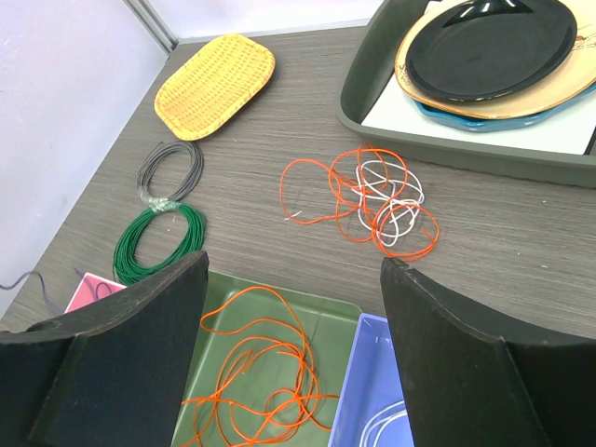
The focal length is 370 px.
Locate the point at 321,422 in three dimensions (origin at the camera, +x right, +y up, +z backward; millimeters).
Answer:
(20, -176, -319)

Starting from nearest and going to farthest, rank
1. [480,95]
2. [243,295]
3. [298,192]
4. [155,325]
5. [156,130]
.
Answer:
[155,325] → [480,95] → [243,295] → [298,192] → [156,130]

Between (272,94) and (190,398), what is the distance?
0.425 meters

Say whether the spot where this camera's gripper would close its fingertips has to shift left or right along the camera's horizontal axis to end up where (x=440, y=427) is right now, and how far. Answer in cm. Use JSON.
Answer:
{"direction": "right", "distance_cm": 3.8}

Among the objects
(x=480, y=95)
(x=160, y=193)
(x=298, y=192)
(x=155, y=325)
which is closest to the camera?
(x=155, y=325)

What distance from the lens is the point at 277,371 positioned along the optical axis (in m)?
0.356

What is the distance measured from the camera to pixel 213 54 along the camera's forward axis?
0.638 metres

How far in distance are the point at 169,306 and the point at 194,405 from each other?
1.043 feet

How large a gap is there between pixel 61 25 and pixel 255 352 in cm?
64.7

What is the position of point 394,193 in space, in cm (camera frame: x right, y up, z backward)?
(10.3, 3.2, -39.7)

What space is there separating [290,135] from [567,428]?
0.476 m

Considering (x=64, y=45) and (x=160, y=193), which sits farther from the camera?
(x=64, y=45)

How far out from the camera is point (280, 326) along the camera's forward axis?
0.376 meters

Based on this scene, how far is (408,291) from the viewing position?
0.114 m

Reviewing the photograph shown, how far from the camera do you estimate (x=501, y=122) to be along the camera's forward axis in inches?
12.89

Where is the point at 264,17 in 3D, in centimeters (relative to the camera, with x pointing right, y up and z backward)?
(-6.1, 36.5, -64.1)

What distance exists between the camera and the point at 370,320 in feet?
0.916

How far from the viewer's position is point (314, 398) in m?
0.331

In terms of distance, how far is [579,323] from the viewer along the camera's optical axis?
0.282m

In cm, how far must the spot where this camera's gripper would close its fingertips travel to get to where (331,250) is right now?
24.9

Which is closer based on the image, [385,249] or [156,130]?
[385,249]

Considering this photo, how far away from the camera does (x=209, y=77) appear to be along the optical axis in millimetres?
625

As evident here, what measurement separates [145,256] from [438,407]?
0.478 metres

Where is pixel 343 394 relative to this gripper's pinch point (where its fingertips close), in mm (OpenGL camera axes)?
(34, -103, -106)

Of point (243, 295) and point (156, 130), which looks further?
point (156, 130)

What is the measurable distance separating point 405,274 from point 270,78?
0.523 m

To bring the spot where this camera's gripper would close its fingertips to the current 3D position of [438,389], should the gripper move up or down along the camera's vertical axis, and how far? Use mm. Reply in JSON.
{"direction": "down", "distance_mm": 24}
